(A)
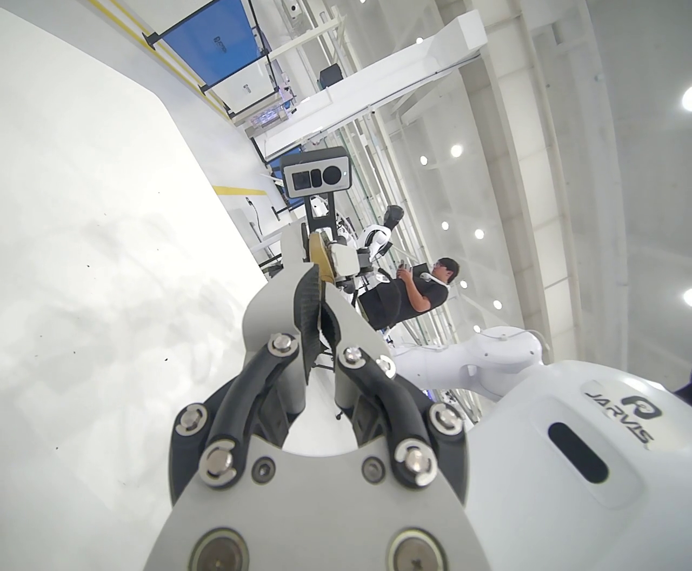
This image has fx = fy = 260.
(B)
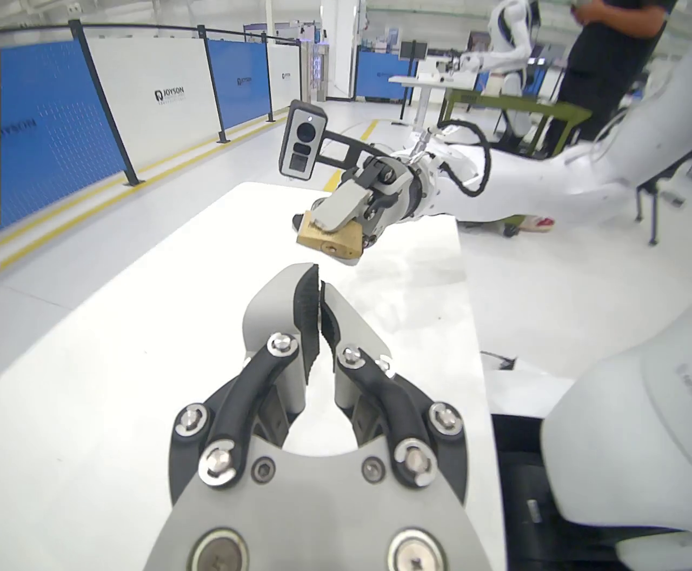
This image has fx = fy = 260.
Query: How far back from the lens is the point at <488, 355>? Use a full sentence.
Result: From the lens, the point at <488, 355> is about 107 centimeters away.
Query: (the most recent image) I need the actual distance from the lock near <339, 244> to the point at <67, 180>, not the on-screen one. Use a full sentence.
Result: The vector from the lock near <339, 244> to the point at <67, 180> has a length of 255 centimeters.
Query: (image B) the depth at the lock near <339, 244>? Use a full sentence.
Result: The lock near <339, 244> is at a depth of 17 centimeters.
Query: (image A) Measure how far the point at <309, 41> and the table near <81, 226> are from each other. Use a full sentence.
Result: The actual distance between the point at <309, 41> and the table near <81, 226> is close to 608 centimeters.
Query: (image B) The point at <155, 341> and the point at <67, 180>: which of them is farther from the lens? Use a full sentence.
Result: As for the point at <155, 341> and the point at <67, 180>, the farther away is the point at <67, 180>.
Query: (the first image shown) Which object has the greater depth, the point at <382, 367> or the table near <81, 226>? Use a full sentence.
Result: Looking at the point at <382, 367> and the table near <81, 226>, the one further back is the table near <81, 226>.
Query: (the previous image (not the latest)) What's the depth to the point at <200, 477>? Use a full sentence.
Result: Seen from the camera, the point at <200, 477> lies at a depth of 5 centimeters.
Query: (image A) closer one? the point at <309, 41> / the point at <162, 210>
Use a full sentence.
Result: Between the point at <309, 41> and the point at <162, 210>, the lens is nearest to the point at <162, 210>.
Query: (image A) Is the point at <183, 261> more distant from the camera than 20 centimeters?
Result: Yes
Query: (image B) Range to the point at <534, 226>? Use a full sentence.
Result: The camera is separated from the point at <534, 226> by 187 centimeters.
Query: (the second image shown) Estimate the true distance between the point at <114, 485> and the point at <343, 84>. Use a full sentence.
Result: The 3D distance between the point at <114, 485> and the point at <343, 84> comes to 596 centimeters.
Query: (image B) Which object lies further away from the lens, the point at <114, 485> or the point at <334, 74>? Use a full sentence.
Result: From the camera's viewpoint, the farther of the point at <114, 485> and the point at <334, 74> is the point at <334, 74>.
